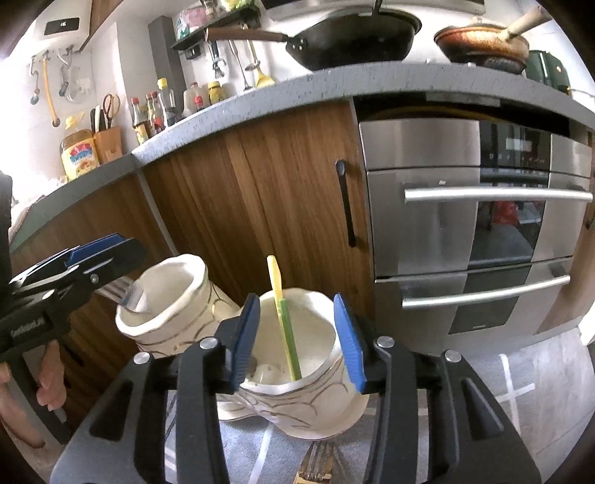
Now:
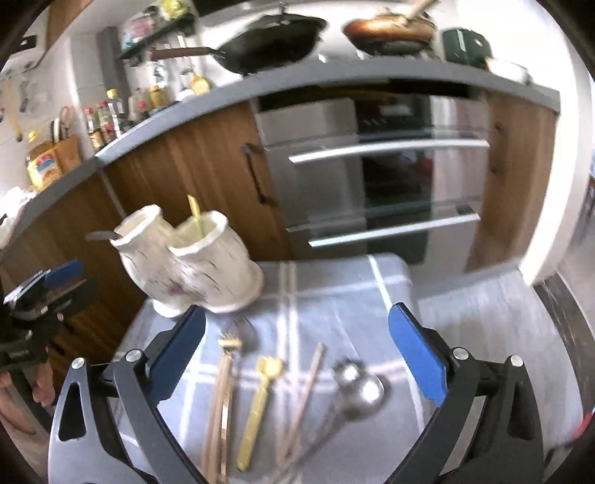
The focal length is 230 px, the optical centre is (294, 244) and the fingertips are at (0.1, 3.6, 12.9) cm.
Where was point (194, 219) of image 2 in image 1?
[273, 292]
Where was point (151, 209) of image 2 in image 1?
[196, 264]
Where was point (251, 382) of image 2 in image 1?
out of view
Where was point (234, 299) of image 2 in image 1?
[325, 424]
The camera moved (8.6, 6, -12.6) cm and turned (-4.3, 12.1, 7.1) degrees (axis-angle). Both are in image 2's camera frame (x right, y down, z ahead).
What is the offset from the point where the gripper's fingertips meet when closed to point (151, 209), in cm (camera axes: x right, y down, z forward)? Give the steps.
Same point in image 1: (196, 264)
Lens distortion: too large to triangulate
Estimated depth: about 27.0 cm
Right of the camera: about -19.7 cm
Down from the camera: about -4.8 cm
From the fingertips = (right, down, depth) - fingertips = (-19.7, -4.8, 27.0) - (0.1, 3.6, 12.9) = (-19.8, -8.4, 14.1) cm
Is that point where the fingertips would close? no
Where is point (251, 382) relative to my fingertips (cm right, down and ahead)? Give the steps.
Same point in image 1: out of view, so can't triangulate
Estimated depth: about 21.4 cm
Right of the camera: about -4.7 cm
Down from the camera: about 15.0 cm
From the fingertips = (right, down, depth) - fingertips = (-4.7, 15.0, 21.4) - (0.1, 3.6, 12.9) = (-4.8, 11.4, 8.5) cm
Is that point where the fingertips would close? no
